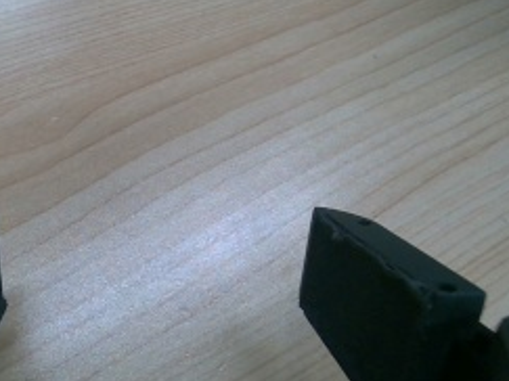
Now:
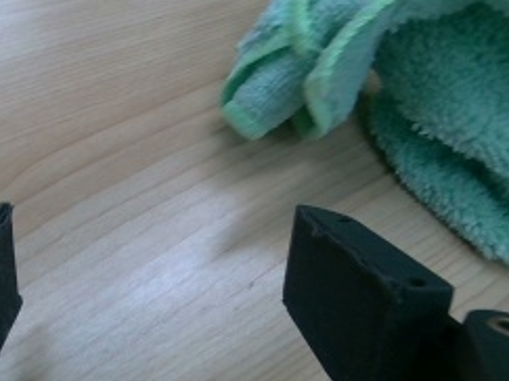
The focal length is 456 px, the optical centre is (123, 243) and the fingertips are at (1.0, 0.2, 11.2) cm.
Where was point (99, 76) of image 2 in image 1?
[166, 18]
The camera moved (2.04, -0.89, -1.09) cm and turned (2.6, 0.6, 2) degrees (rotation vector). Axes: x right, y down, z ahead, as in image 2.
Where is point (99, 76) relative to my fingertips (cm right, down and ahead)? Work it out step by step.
In image 1: (166, 18)
Lens distortion: small
Without the rotation = (166, 18) rotated by (-2.6, -0.6, -2) degrees = (153, 42)
Disparity in x = 153 - 99 = 54 px
Pixels from centre = 153 - 123 = 30 px
Depth = (focal length * move right - pixels from centre * move ahead) / disparity = (456 * 2.04 - 30 * (-1.09)) / 54 = (930.24 - (-32.7)) / 54 = 962.94 / 54 = 17.8 cm
Right of the camera = (x - centre x) * depth / focal length = (99 - 123) * 17.8 / 456 = -0.9 cm
Down from the camera = (y - centre y) * depth / focal length = (76 - 243) * 17.8 / 456 = -6.5 cm
Offset = (right, down, depth) - fingertips = (-0.9, -6.5, 17.8) - (1.0, 0.2, 11.2) = (-1.9, -6.7, 6.6) cm
Between the fingers? no
